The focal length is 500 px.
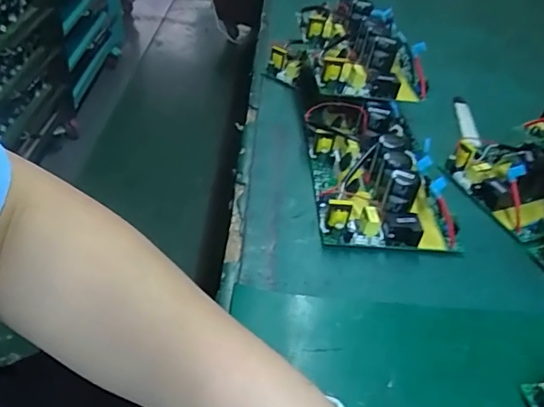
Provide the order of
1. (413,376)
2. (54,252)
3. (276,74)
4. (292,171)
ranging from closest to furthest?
(54,252) → (413,376) → (292,171) → (276,74)

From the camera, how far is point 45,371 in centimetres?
48.0

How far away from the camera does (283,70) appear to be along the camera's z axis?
0.717 meters

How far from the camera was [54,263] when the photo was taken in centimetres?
27.2

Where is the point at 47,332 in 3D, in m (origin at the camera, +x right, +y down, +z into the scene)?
(-0.127, 0.073, 0.282)

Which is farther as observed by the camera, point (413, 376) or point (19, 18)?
point (19, 18)

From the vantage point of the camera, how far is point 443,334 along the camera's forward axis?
1.335 ft

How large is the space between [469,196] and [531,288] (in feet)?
0.428

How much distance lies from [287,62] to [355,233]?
35.9 centimetres

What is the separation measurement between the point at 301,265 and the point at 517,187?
0.854 feet

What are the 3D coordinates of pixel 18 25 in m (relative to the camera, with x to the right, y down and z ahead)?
(-0.699, -0.492, 1.379)

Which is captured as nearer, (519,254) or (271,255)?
(271,255)

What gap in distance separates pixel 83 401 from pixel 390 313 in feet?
1.003

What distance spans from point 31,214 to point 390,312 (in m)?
0.285

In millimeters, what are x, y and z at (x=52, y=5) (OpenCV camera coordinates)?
(-637, -575, 1452)

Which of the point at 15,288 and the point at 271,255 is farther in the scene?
the point at 271,255

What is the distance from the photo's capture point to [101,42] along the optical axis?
2.043 m

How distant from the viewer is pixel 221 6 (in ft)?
8.834

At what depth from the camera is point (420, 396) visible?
36.5cm

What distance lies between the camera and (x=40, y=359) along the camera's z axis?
479 mm

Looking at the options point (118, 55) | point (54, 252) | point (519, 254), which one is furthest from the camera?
point (118, 55)

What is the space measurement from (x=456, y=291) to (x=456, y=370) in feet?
0.261

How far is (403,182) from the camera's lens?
0.471 m
